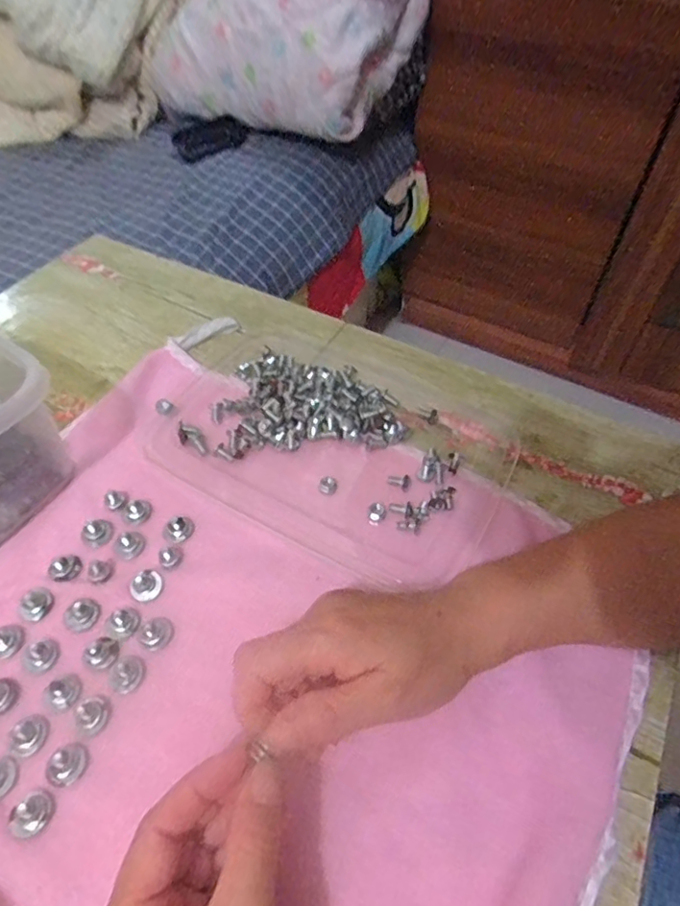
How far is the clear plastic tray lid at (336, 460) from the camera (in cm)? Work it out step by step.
Edges: (170, 348), (512, 546)
Physical size ≈ 28.2 cm
Apparent size = √((512 − 170)² + (546 − 348)²) = 395 px
Focal length ≈ 540 px
Depth = focal length × physical size ÷ apparent size = 540 × 28.2 ÷ 395 = 38.6 cm
